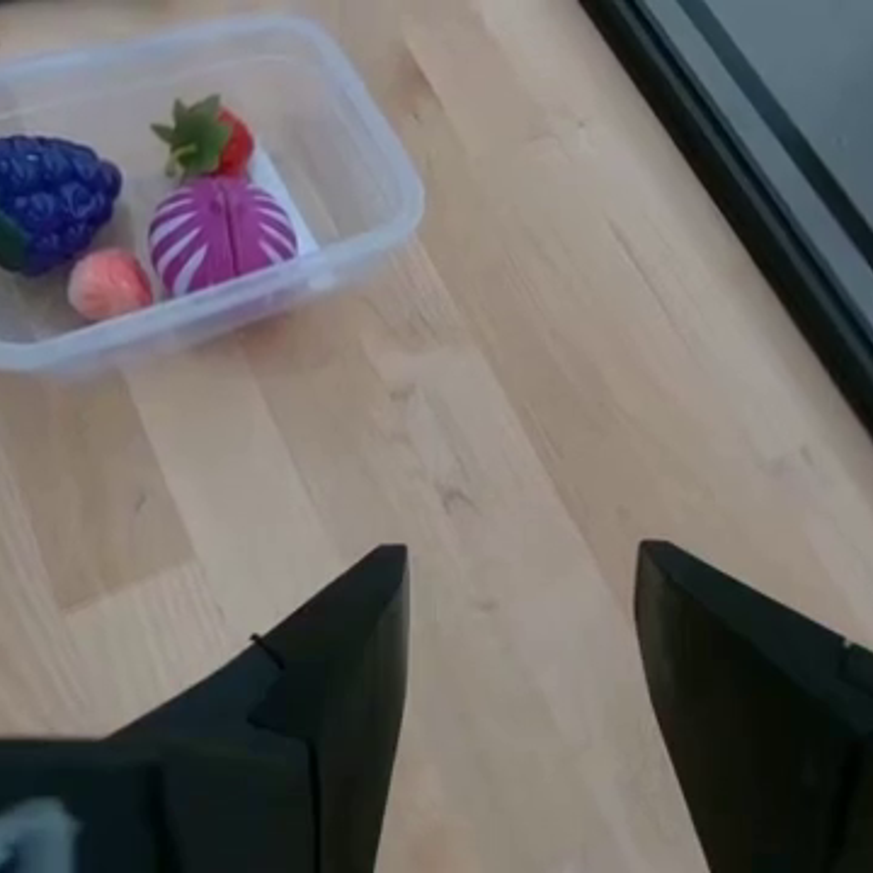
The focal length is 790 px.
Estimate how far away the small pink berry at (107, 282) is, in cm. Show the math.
Actual span ≈ 2.7 cm
Edges: (69, 294), (144, 272)
Apparent span = √((144 - 69)² + (294 - 272)²) = 78 px
Depth = focal length × actual span / apparent span = 790 × 2.7 / 78 = 27.3 cm
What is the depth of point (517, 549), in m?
0.312
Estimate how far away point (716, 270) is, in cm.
38.7
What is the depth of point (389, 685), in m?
0.087
